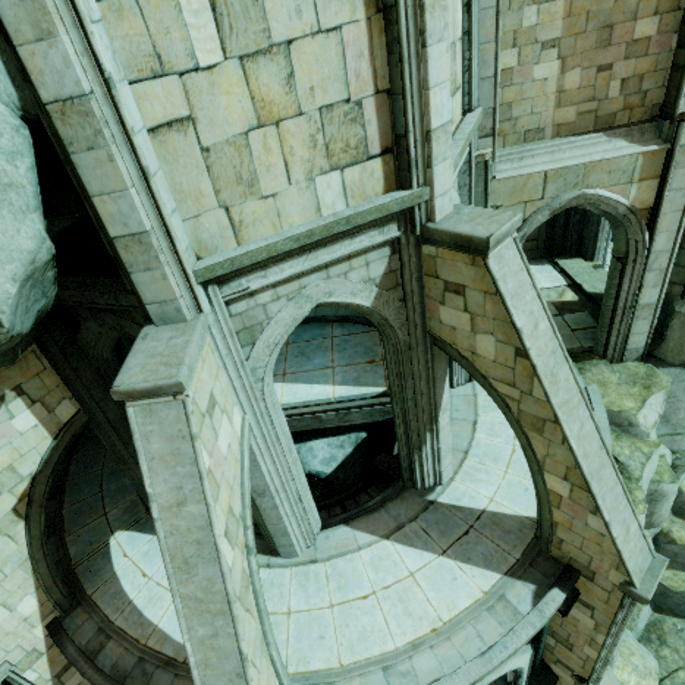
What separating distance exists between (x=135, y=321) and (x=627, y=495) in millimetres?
8652

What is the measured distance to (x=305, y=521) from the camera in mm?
9843

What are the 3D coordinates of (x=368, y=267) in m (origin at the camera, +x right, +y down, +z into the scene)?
(0.38, -1.16, 7.38)

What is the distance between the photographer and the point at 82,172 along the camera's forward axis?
4.80 m

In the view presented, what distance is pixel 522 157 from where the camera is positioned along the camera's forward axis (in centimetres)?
1026

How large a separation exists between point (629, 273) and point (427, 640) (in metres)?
9.42

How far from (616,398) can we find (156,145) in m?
12.2

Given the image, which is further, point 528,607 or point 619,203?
point 619,203

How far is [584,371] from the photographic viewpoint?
1335cm

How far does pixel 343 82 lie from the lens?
582 cm

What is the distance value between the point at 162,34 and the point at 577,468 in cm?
821

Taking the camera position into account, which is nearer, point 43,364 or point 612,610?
point 43,364

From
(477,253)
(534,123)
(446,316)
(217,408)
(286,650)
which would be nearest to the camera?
(217,408)

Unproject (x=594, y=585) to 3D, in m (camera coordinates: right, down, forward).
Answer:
(4.66, 4.55, 9.12)

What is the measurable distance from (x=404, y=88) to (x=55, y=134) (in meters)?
4.07

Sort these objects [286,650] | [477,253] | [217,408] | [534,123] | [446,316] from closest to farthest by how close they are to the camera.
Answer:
1. [217,408]
2. [477,253]
3. [446,316]
4. [286,650]
5. [534,123]

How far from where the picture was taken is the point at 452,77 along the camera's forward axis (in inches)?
321

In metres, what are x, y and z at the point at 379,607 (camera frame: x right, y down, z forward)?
(0.67, 5.17, 9.19)

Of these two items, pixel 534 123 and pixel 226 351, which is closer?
pixel 226 351

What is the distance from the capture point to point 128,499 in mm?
12123

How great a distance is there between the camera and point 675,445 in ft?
45.3

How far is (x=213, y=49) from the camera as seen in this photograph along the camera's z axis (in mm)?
5055

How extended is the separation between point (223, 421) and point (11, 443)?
473 cm
